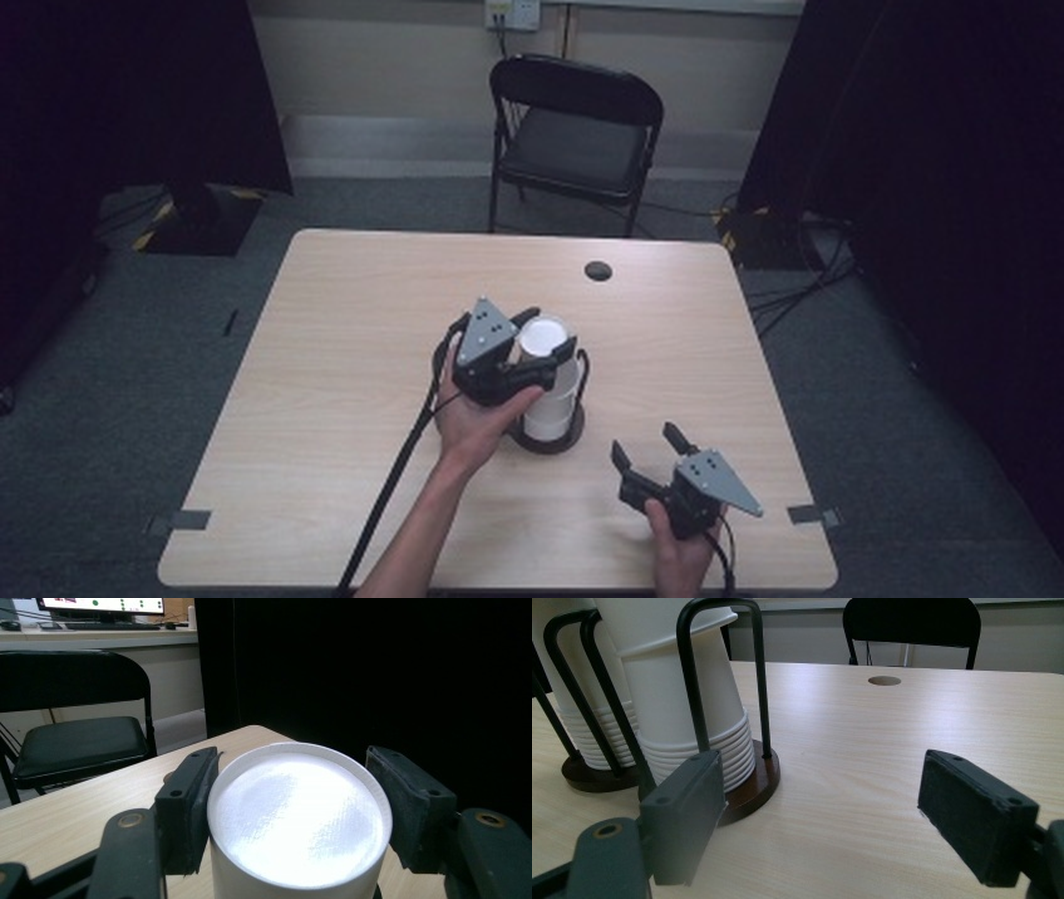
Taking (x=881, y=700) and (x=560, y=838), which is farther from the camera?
(x=881, y=700)

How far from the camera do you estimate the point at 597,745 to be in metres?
0.21

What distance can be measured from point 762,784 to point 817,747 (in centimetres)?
8.2

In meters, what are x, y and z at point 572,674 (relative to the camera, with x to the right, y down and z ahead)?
(-0.151, -0.050, 0.181)

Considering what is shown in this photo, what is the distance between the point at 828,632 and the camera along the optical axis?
1517 mm

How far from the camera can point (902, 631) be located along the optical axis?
2.934ft

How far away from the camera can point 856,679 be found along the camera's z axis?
1.419 ft

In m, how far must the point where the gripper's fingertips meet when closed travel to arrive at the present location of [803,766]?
0.12

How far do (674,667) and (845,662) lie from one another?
152.2 centimetres

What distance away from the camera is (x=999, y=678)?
40.2 centimetres

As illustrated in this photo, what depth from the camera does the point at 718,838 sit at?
0.17 meters

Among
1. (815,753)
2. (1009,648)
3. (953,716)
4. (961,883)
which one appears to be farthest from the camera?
(1009,648)

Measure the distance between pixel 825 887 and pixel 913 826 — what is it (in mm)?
68

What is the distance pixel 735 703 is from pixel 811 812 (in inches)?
3.51

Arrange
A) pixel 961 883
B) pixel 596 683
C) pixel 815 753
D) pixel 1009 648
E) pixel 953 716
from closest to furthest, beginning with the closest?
pixel 961 883 < pixel 596 683 < pixel 815 753 < pixel 953 716 < pixel 1009 648

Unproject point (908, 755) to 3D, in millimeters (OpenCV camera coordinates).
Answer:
(97, 7, 240)

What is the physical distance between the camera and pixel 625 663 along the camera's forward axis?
152 mm

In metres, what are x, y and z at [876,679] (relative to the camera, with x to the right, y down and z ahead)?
(0.125, -0.109, 0.431)

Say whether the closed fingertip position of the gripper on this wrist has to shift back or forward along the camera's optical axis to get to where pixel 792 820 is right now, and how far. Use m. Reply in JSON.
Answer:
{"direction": "forward", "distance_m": 0.069}

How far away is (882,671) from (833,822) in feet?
1.18

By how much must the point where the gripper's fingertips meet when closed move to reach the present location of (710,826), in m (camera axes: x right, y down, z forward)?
(-0.037, 0.019, -0.024)

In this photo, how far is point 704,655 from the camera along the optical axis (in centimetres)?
15.6

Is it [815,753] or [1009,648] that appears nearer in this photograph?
[815,753]

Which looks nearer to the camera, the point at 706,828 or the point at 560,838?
the point at 706,828

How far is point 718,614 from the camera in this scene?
0.528 feet

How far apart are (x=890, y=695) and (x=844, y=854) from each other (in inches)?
10.51

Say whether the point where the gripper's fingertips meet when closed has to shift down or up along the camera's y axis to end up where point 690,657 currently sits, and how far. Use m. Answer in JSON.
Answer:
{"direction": "up", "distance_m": 0.051}
